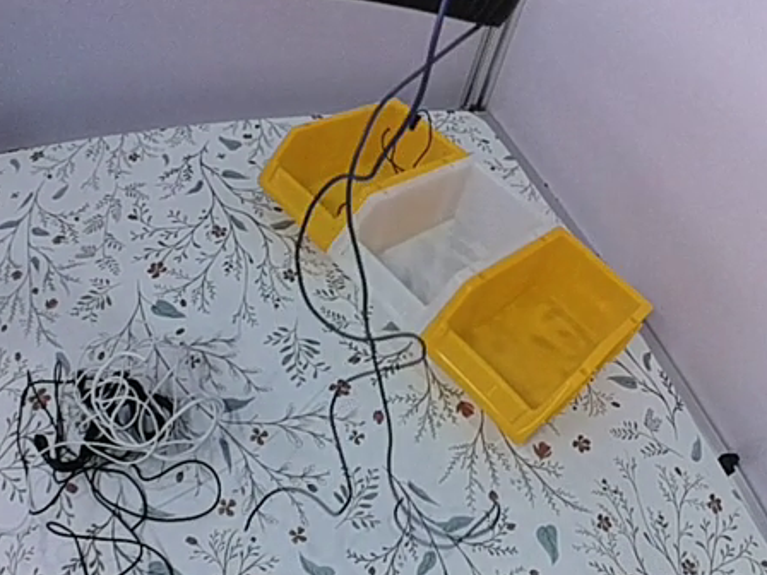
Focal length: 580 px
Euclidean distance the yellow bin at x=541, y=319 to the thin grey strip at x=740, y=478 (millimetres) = 266
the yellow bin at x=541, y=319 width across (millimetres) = 122
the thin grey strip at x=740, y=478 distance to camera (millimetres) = 529
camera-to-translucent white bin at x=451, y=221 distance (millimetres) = 628
